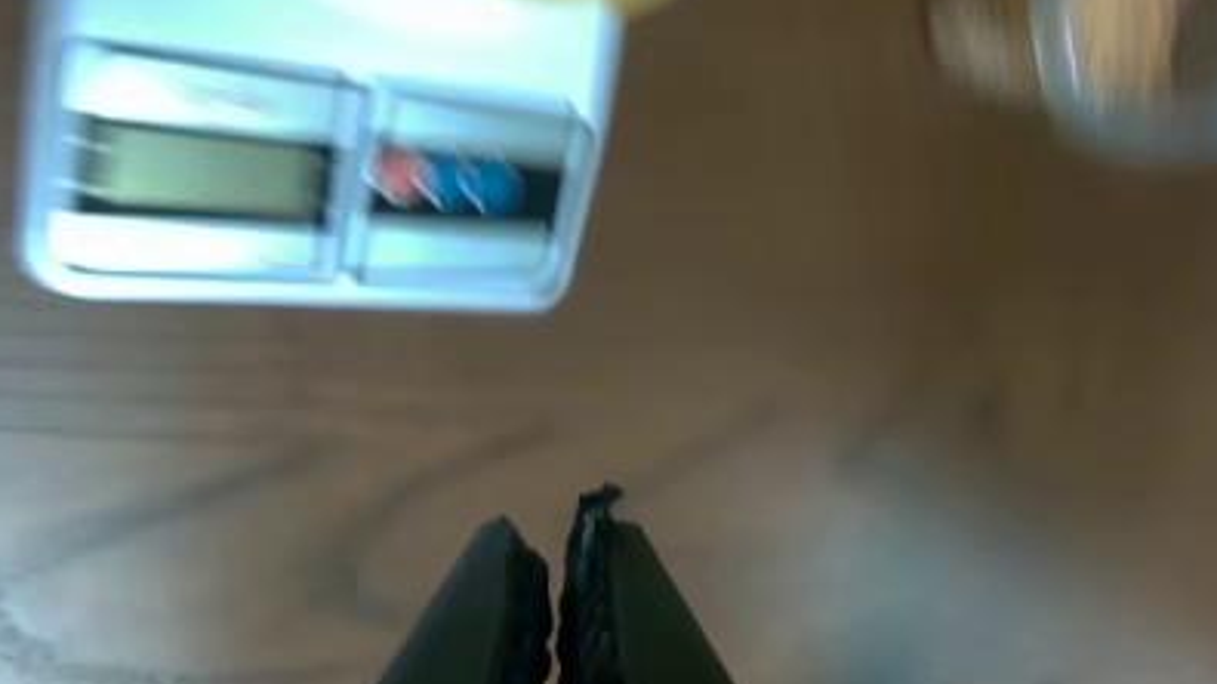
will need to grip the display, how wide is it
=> 1.9 cm.
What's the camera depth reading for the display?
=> 24.0 cm.
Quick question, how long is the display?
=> 5.8 cm.
